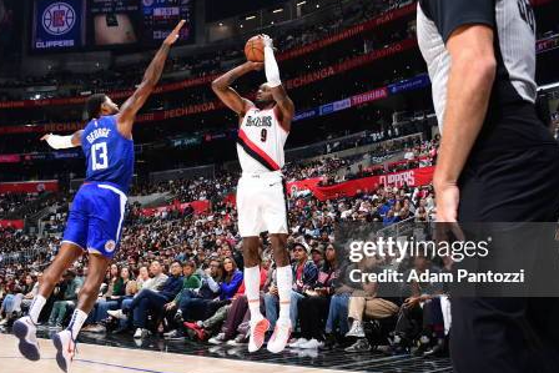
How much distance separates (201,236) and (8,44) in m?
33.3

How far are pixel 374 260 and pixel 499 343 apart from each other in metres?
6.70

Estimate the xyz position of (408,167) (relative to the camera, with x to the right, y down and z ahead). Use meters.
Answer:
(4.62, -0.67, 20.16)

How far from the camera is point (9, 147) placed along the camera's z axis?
42045 mm

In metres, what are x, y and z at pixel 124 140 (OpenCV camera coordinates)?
(-1.26, -0.37, 4.50)

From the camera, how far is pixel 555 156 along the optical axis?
142 cm

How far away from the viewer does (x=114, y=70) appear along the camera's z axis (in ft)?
144

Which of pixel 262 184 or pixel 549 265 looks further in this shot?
pixel 262 184

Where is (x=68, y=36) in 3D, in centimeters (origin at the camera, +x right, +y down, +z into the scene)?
(-1688, -1195, 4401)

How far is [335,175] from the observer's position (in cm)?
2464

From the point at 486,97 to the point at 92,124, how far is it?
378 centimetres

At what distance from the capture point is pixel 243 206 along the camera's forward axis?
15.8 feet

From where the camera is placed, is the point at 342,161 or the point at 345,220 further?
the point at 342,161

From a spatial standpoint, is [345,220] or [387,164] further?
[387,164]

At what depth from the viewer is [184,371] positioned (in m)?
4.60

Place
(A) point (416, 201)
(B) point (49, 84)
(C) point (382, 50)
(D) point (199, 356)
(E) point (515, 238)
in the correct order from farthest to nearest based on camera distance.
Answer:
(B) point (49, 84) → (C) point (382, 50) → (A) point (416, 201) → (D) point (199, 356) → (E) point (515, 238)

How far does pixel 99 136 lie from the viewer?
446cm

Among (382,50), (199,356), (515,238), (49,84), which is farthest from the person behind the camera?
(49,84)

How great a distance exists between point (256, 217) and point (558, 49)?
84.7 feet

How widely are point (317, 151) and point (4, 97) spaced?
25.4m

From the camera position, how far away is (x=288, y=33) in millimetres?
38622

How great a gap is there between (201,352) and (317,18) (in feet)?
116

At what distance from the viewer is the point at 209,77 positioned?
37.6 metres
